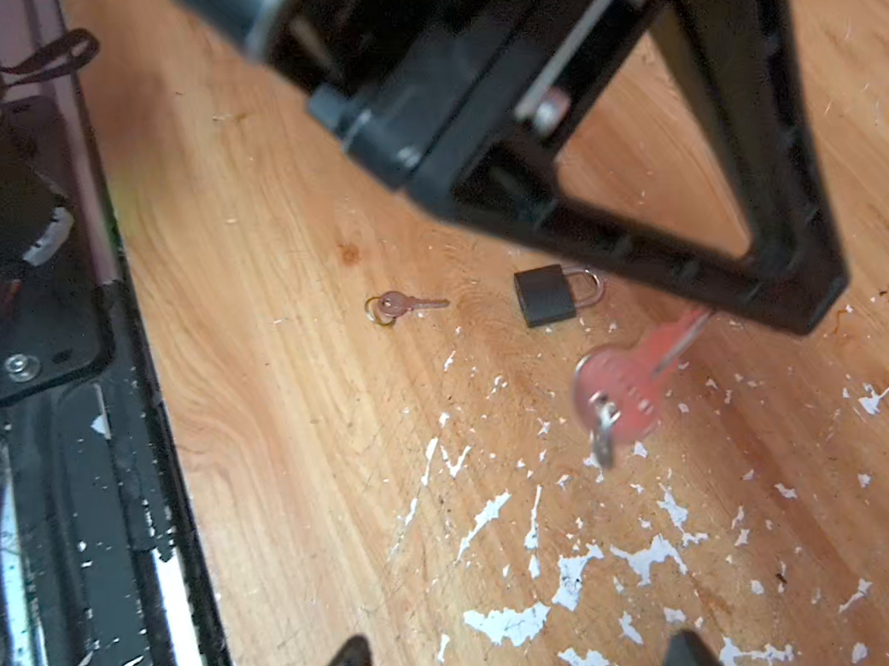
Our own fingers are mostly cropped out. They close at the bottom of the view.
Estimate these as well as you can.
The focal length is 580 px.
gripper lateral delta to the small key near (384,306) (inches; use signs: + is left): 3
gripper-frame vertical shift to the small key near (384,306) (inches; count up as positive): -2
